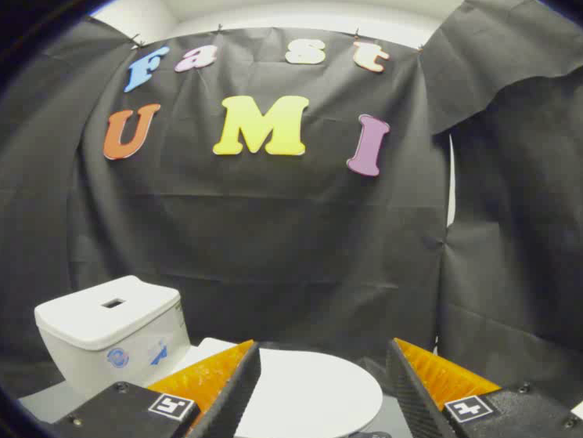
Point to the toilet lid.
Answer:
(311, 396)

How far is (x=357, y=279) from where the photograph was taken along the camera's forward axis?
3.476 feet

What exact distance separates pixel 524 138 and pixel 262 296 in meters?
1.23

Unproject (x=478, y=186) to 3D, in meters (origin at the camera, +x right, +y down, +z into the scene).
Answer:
(0.662, -0.157, 0.722)

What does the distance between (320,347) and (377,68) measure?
1.59 meters

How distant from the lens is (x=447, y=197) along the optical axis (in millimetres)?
893

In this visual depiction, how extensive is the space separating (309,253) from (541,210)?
2.946ft

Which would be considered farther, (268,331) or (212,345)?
(268,331)

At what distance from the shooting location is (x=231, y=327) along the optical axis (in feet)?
3.54

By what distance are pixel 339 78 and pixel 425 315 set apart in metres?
1.30

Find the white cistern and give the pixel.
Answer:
[113, 329]

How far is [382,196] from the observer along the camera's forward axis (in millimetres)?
1033

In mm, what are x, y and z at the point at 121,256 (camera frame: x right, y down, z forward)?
(-903, 186, 1083)

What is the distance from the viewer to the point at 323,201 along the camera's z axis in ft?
3.43

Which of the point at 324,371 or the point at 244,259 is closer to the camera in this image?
the point at 324,371

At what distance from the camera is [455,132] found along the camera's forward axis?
2.771 feet

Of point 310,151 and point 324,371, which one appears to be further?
point 310,151

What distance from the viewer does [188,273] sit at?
1076 mm

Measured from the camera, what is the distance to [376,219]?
1044 mm
